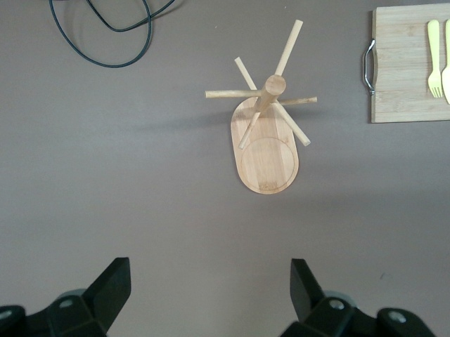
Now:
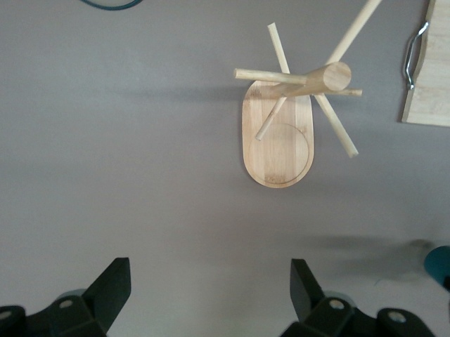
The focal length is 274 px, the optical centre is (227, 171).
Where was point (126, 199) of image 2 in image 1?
[141, 219]
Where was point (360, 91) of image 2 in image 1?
[315, 98]
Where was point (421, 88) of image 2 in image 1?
[381, 92]
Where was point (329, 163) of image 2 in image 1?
[314, 166]
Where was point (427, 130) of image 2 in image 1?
[397, 126]
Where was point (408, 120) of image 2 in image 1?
[376, 120]
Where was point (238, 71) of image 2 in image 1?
[207, 92]
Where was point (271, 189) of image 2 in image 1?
[265, 196]
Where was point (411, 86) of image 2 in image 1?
[372, 92]
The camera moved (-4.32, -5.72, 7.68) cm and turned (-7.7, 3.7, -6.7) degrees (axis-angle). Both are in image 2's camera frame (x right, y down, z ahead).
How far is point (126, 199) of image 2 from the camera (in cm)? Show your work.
Same point in image 1: (141, 219)
Lens distortion: small
Corrected for the turn = (141, 219) rotated by (7.7, -3.7, 6.7) degrees = (119, 171)
Disparity in y = 171 - 199 = -28 px
Pixels from centre = 171 - 171 = 0 px
Depth = (focal length * move down - pixels from centre * move ahead) / disparity = (274 * (-5.72) - 0 * 7.68) / (-28) = (-1567.28 - 0) / (-28) = -1567.28 / (-28) = 56.0 cm
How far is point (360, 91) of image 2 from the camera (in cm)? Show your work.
Same point in image 1: (315, 98)
Lens distortion: small
Corrected for the turn = (315, 98) rotated by (7.7, -3.7, 6.7) degrees = (309, 69)
Disparity in x = 309 - 360 = -51 px
Pixels from centre = 309 - 227 = 82 px
Depth = (focal length * move right - pixels from centre * move ahead) / disparity = (274 * (-4.32) - 82 * 7.68) / (-51) = (-1183.68 - 629.76) / (-51) = -1813.44 / (-51) = 35.6 cm
